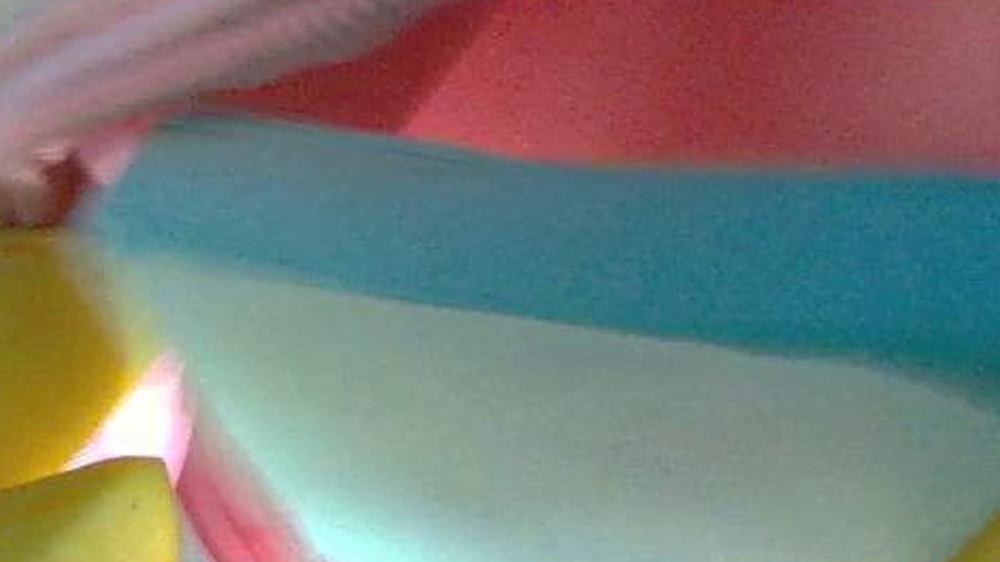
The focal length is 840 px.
How much should the hand move in the plane normal to the approach direction to point right at the teal block at <588, 277>?
0.4 cm right and 3.7 cm up

depth of the teal block at <588, 277>
About 6.6 cm

